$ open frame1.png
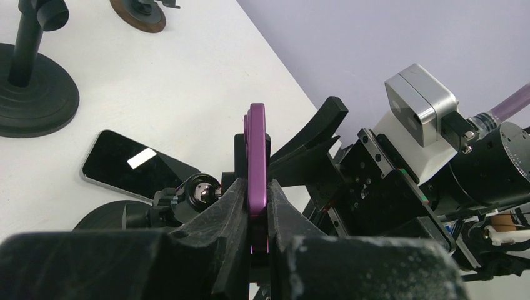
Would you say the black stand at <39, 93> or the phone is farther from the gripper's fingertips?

black stand

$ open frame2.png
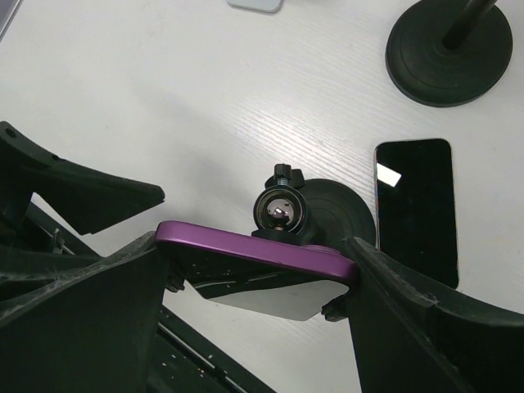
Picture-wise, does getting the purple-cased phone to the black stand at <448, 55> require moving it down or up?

up

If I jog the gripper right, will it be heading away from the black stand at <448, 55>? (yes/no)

no

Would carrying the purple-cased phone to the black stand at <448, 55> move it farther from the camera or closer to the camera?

farther

